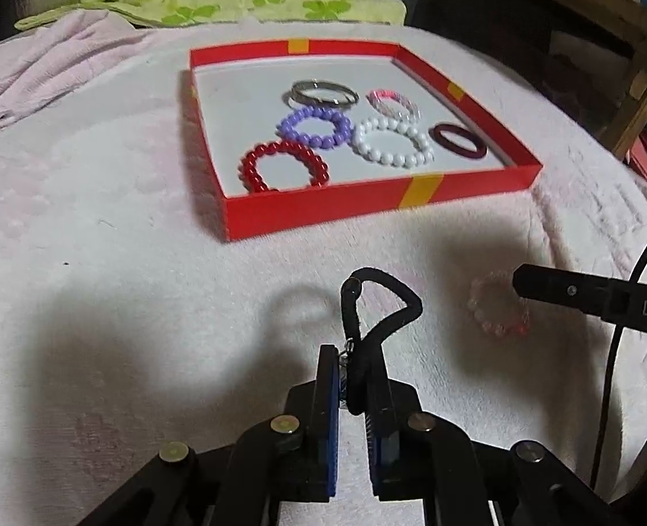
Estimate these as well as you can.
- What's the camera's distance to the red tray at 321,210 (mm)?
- Looks like 204 mm.
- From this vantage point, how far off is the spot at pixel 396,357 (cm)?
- 17.0 cm from the camera.
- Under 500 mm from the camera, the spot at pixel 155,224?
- yes
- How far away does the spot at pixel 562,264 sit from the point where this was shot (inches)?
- 8.7 in, roughly.
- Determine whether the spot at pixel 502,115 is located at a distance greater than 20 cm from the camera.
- yes
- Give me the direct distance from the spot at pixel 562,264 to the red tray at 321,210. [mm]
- roughly 183 mm
